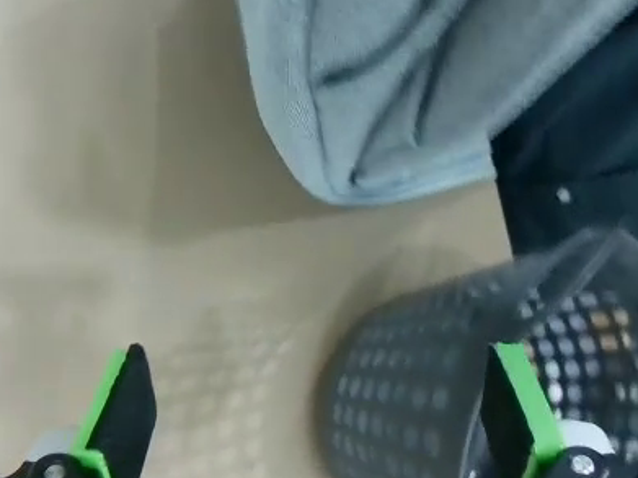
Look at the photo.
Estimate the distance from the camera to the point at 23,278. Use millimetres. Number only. 366
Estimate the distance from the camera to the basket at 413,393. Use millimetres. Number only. 329
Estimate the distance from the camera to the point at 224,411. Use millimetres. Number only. 423
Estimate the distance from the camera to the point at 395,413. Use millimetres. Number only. 343
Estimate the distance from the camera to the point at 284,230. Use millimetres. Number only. 462
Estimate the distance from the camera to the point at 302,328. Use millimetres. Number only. 459
